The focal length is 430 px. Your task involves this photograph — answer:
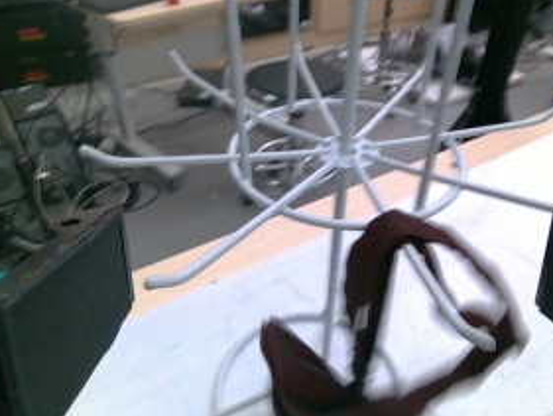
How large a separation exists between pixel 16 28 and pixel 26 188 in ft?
4.433

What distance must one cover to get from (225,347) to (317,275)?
0.362 ft

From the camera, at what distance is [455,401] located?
303 millimetres

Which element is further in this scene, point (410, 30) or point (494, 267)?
point (410, 30)

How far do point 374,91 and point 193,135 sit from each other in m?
0.930

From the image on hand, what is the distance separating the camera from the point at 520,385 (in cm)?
31.0

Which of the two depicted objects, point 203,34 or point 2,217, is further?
point 203,34

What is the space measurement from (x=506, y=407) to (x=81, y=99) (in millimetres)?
2414

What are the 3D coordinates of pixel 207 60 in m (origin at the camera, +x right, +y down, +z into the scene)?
(-0.307, -0.662, 1.910)

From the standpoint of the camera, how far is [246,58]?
8.477ft

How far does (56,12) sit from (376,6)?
2000 millimetres

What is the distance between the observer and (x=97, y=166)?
5.777 ft

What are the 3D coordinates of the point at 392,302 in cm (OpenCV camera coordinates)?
(10.3, 8.3, 37.5)

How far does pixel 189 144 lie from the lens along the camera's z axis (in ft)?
6.361

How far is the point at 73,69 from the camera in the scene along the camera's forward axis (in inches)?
95.92

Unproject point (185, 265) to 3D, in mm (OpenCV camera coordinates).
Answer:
(-91, 57, 434)

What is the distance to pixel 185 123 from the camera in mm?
2101

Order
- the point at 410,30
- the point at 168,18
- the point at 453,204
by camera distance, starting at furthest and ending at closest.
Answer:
1. the point at 410,30
2. the point at 168,18
3. the point at 453,204

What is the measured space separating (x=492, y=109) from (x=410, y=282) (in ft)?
4.246

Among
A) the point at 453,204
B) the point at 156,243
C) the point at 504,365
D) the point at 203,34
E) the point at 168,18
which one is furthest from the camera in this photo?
the point at 203,34

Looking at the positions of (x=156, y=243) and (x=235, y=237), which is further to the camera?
(x=156, y=243)

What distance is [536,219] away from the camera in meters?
0.458

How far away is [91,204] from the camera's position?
158.6 centimetres
